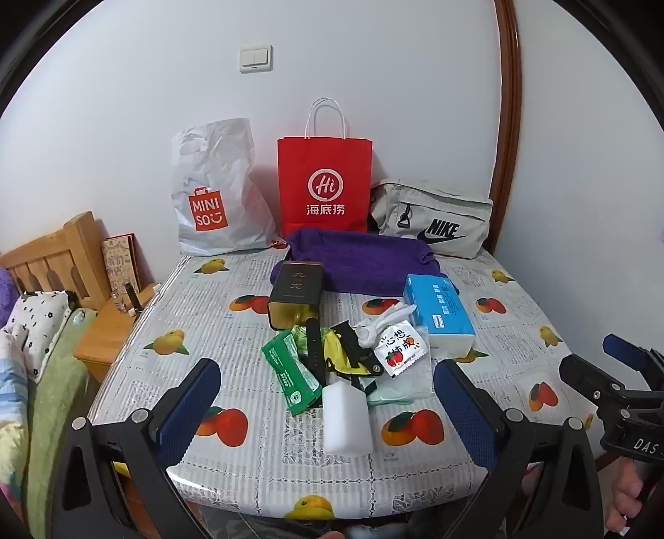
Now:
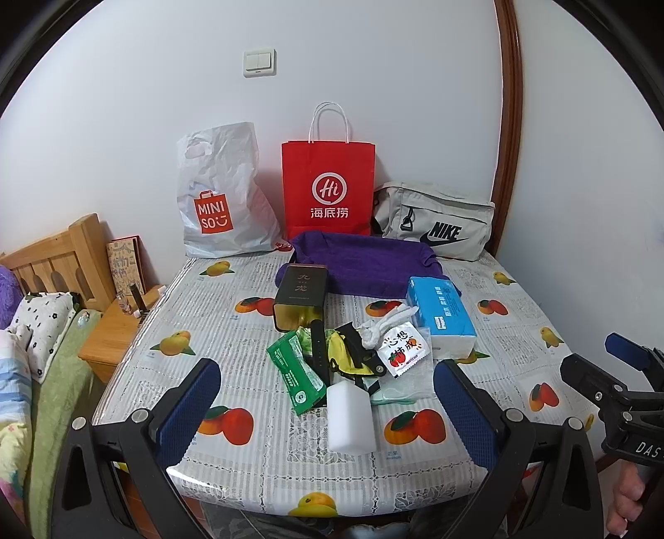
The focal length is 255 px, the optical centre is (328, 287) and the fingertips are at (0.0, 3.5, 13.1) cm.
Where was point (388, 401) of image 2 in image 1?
[385, 402]
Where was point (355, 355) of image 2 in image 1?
[351, 355]
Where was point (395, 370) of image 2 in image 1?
[392, 369]
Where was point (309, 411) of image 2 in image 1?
[304, 412]
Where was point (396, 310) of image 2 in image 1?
[394, 309]
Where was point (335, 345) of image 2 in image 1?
[330, 345]
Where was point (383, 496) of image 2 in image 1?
[380, 498]
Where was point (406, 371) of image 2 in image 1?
[403, 370]
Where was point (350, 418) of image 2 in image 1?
[347, 419]
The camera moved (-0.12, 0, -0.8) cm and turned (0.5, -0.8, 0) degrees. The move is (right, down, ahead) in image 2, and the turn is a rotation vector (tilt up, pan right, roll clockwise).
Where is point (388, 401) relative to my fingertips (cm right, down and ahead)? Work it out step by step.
Match in image 1: (385, 402)
Lens distortion: small
Without the rotation = (385, 402) rotated by (-0.5, 0.8, 0) degrees = (389, 405)
Shift in y = 405 - 401 = 4 px, too small to triangulate
Estimated depth ≈ 30.0 cm
Right of the camera ≈ 7.8 cm
Down from the camera ≈ 14.7 cm
From the fingertips = (right, down, depth) - fingertips = (7.8, 14.7, 30.0) - (0.0, 3.5, 13.1) = (7.8, 11.2, 16.9) cm
Would the fingertips close on that exact spot? no
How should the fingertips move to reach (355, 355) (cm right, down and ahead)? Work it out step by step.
Match in image 1: (351, 355)
Lens distortion: small
Without the rotation = (351, 355) rotated by (-0.5, 0.8, 0) degrees = (355, 357)
Shift in y = 357 - 355 = 2 px, too small to triangulate
Estimated depth ≈ 33.2 cm
Right of the camera ≈ 3.7 cm
Down from the camera ≈ 9.1 cm
From the fingertips = (right, down, depth) - fingertips = (3.7, 9.1, 33.2) - (0.0, 3.5, 13.1) = (3.7, 5.6, 20.1) cm
Would the fingertips close on that exact spot? no
